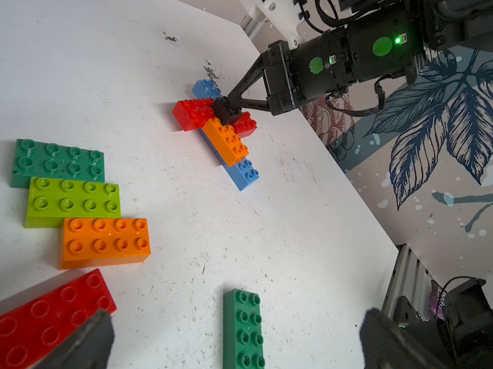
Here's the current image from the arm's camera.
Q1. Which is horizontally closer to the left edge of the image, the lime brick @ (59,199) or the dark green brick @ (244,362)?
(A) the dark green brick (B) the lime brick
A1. B

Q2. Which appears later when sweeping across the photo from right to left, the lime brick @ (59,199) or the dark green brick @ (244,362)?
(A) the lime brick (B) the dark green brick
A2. A

